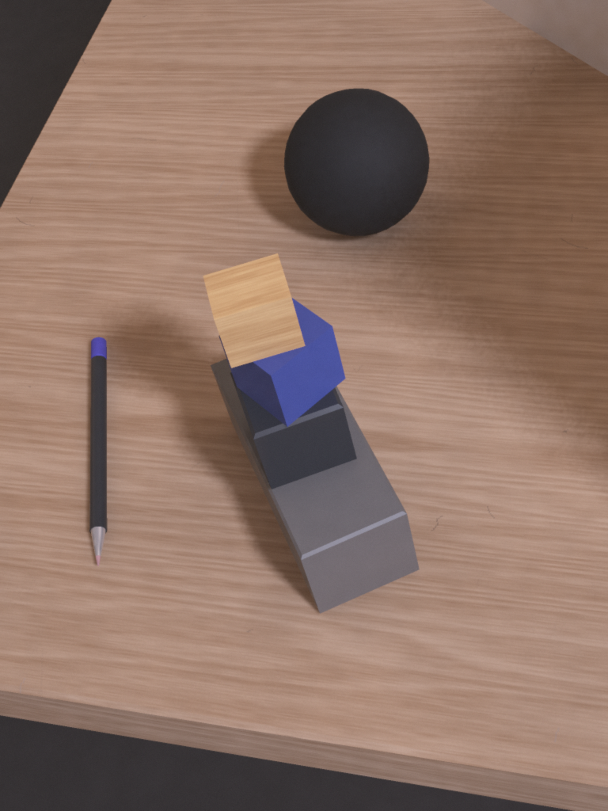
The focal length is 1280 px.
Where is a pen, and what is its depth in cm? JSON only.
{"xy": [98, 445], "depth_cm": 54.8}
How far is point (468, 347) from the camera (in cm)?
55.3
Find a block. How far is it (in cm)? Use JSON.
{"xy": [253, 310], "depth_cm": 41.4}
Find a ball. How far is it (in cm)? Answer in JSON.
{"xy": [356, 161], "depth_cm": 55.7}
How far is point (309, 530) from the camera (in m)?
0.460
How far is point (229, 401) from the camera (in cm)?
50.6
